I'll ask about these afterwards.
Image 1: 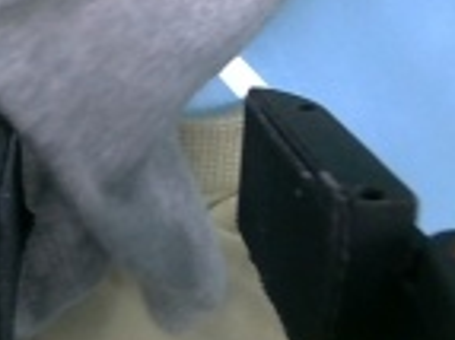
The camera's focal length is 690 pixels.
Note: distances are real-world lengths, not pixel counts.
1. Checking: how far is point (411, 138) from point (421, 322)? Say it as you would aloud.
ten centimetres
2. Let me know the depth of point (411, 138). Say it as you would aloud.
seventeen centimetres
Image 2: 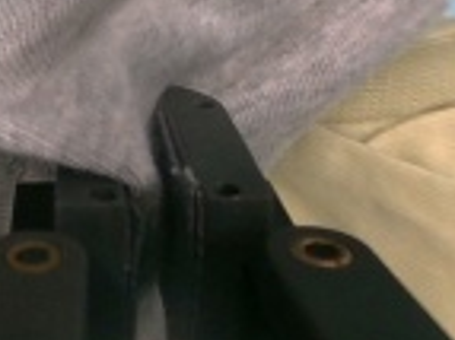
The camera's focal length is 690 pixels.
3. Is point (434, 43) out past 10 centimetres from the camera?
yes
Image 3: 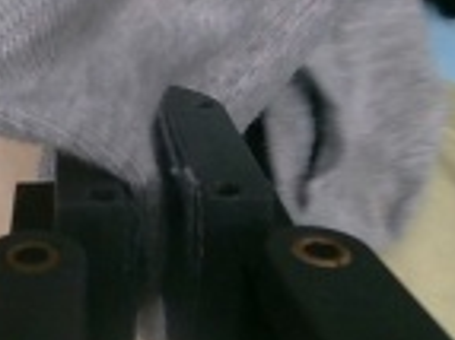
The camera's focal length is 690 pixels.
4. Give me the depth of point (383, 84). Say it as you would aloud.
twenty-one centimetres
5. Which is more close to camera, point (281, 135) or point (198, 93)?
point (198, 93)
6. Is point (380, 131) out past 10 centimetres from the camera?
yes
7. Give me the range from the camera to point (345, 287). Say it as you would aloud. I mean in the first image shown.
eight centimetres
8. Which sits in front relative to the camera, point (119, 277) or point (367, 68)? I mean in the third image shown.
point (119, 277)
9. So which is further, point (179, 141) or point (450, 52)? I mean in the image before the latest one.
point (450, 52)
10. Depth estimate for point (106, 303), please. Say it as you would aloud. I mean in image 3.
eight centimetres
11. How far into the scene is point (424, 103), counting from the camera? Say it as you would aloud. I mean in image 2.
fifteen centimetres
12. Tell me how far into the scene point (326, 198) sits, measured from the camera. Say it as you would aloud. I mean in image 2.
thirteen centimetres
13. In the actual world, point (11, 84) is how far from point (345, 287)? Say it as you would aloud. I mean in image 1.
five centimetres
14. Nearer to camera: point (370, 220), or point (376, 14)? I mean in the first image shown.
point (370, 220)
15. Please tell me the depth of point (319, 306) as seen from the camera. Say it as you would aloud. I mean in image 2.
seven centimetres
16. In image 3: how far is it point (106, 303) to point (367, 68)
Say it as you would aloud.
fourteen centimetres
